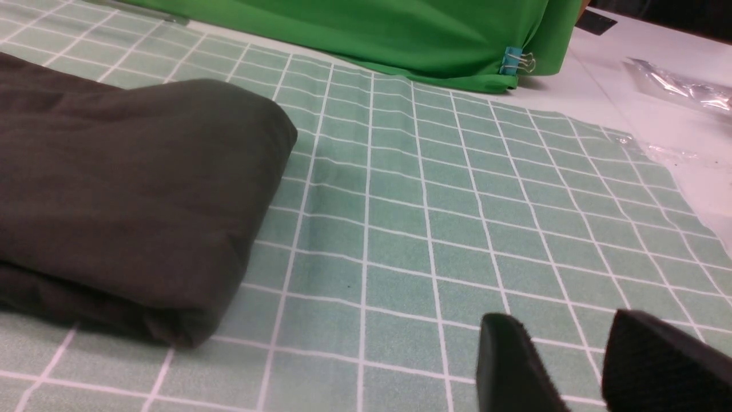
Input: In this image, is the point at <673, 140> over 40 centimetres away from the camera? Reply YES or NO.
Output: YES
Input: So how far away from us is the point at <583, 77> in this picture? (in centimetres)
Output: around 70.3 centimetres
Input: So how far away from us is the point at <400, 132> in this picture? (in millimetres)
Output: around 455 millimetres
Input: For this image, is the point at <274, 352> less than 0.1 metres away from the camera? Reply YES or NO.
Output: NO
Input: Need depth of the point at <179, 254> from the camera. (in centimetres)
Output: around 22.9 centimetres
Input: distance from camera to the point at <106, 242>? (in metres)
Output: around 0.234 metres
